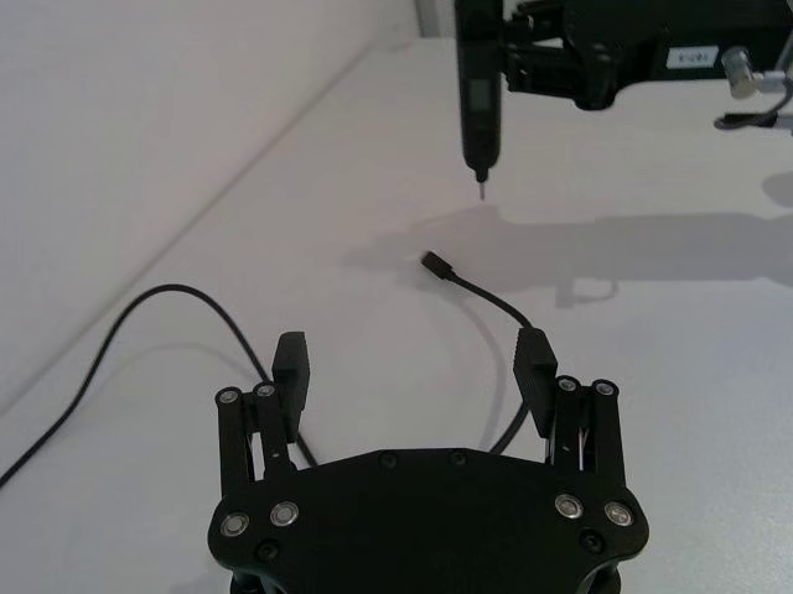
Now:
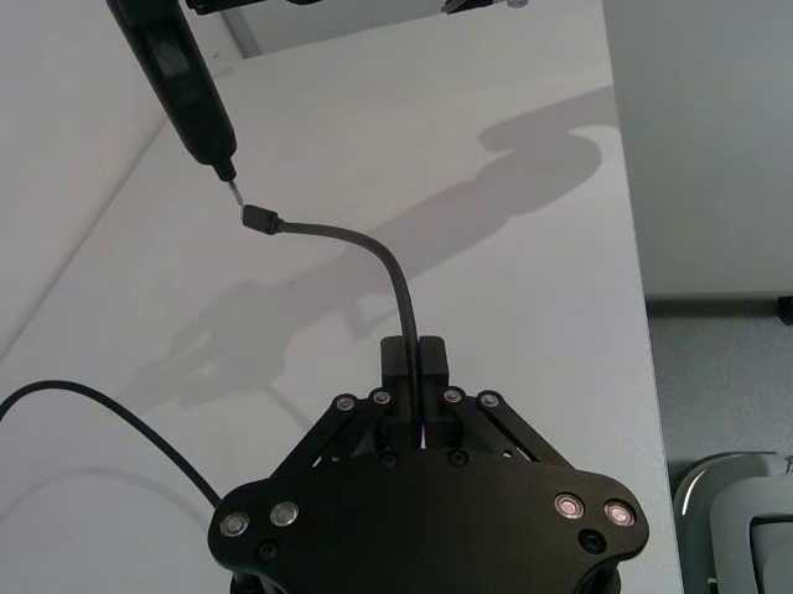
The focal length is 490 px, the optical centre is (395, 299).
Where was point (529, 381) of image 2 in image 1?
[670, 466]
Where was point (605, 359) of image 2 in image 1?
[770, 472]
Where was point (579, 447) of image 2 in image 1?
[716, 562]
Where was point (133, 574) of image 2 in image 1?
hidden
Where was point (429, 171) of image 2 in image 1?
[600, 198]
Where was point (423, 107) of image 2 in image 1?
[607, 125]
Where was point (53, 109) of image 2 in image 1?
[248, 55]
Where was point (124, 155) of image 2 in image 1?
[295, 108]
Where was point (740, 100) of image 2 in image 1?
out of view
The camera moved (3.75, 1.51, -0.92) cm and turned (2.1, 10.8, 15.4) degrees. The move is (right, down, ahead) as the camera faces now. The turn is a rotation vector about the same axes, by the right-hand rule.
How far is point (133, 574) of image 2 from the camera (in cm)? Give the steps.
Match in image 1: hidden, so can't triangulate
Estimated depth ≈ 28.2 cm
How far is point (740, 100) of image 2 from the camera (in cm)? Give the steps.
Match in image 1: out of view, so can't triangulate
Estimated depth ≈ 79.3 cm
